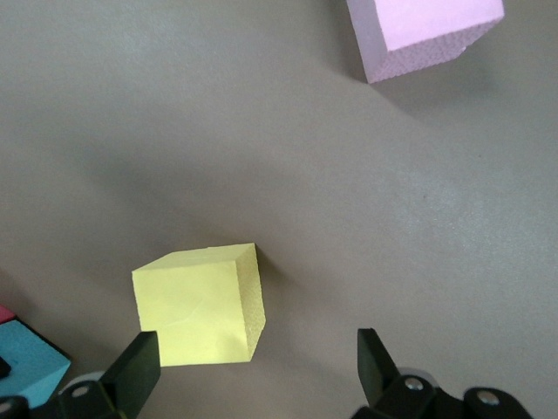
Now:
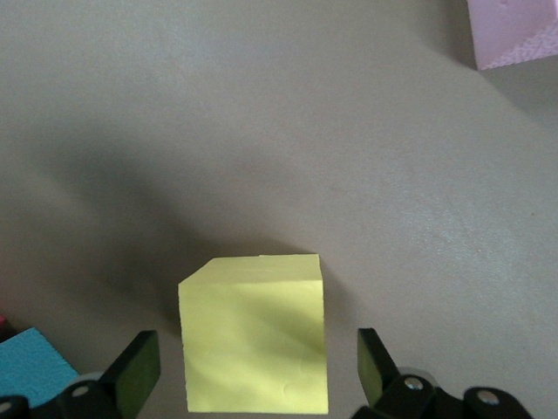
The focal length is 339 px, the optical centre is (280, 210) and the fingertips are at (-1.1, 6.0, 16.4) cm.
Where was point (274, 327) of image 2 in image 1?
[204, 299]
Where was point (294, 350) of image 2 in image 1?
[220, 316]
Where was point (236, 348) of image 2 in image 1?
[178, 317]
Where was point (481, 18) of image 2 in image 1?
[361, 44]
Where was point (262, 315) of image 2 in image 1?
[195, 290]
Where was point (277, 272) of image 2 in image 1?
[209, 258]
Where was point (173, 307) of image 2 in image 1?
[132, 290]
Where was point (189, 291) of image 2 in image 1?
[140, 275]
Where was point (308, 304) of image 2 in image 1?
[227, 279]
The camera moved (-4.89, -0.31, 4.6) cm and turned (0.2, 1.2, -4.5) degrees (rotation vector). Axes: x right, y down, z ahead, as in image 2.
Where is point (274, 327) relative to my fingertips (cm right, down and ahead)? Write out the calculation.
Same point in image 1: (204, 299)
Lens distortion: small
Without the rotation = (204, 299) rotated by (-0.2, -1.2, 4.5) degrees = (190, 294)
Shift in x = 190 − 274 = -84 px
Pixels from centre = 190 − 280 = -90 px
Depth = (focal length × move right − pixels from centre × move ahead) ÷ shift = (339 × (-4.89) − (-90) × 4.6) ÷ (-84) = (-1657.71 − (-414)) ÷ (-84) = -1243.71 ÷ (-84) = 14.8 cm
Right of the camera = (x − centre x) × depth ÷ focal length = (274 − 280) × 14.8 ÷ 339 = -0.3 cm
Down from the camera = (y − centre y) × depth ÷ focal length = (327 − 210) × 14.8 ÷ 339 = 5.1 cm
Offset = (right, down, depth) − fingertips = (-0.3, 5.1, 14.8) − (-1.1, 6.0, 16.4) = (0.8, -0.9, -1.6) cm
Between the fingers? yes
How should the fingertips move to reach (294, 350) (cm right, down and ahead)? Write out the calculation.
Same point in image 1: (220, 316)
Lens distortion: small
Without the rotation = (220, 316) rotated by (-0.2, -1.2, 4.5) degrees = (204, 312)
Shift in x = 204 − 294 = -90 px
Pixels from centre = 204 − 280 = -76 px
Depth = (focal length × move right − pixels from centre × move ahead) ÷ shift = (339 × (-4.89) − (-76) × 4.6) ÷ (-90) = (-1657.71 − (-349.6)) ÷ (-90) = -1308.11 ÷ (-90) = 14.5 cm
Right of the camera = (x − centre x) × depth ÷ focal length = (294 − 280) × 14.5 ÷ 339 = 0.6 cm
Down from the camera = (y − centre y) × depth ÷ focal length = (350 − 210) × 14.5 ÷ 339 = 6.0 cm
Offset = (right, down, depth) − fingertips = (0.6, 6.0, 14.5) − (-1.1, 6.0, 16.4) = (1.7, 0.0, -1.9) cm
Between the fingers? yes
